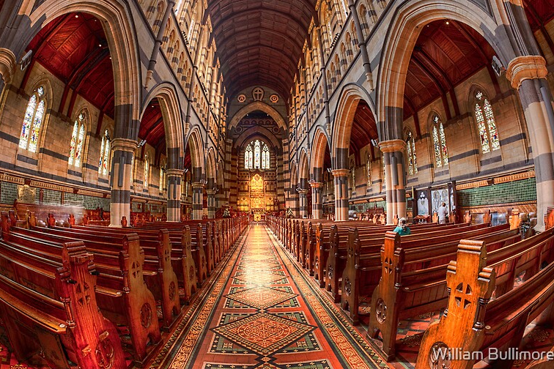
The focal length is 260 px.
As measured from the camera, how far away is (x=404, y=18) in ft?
27.3

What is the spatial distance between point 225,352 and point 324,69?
16880 mm

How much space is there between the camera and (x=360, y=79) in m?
11.4

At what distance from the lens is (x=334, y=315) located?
11.4 feet

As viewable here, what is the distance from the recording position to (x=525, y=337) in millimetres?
2373

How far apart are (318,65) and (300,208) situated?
12.5 m

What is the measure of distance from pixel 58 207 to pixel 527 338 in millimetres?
13724

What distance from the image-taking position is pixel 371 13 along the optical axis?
10343 millimetres

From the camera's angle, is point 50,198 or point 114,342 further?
point 50,198

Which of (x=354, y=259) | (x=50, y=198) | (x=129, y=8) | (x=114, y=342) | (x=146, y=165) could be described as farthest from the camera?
(x=146, y=165)

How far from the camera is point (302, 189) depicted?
23.9 meters

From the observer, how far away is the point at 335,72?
15.0m

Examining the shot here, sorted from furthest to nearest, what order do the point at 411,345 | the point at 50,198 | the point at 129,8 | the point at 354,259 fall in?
the point at 50,198 → the point at 129,8 → the point at 354,259 → the point at 411,345

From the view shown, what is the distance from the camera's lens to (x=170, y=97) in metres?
12.6

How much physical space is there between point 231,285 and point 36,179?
954 cm

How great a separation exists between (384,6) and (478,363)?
1103cm

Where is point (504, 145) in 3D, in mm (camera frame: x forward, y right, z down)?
(9524, 8344, -1434)

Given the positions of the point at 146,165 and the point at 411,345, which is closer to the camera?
the point at 411,345

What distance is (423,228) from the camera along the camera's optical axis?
5.79 metres

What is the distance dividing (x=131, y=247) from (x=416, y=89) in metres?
15.0

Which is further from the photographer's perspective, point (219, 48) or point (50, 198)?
point (219, 48)

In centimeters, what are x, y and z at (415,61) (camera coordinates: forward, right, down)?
(1188, 632, -560)

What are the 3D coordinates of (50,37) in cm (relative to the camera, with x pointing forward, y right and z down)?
(923, -795, -517)
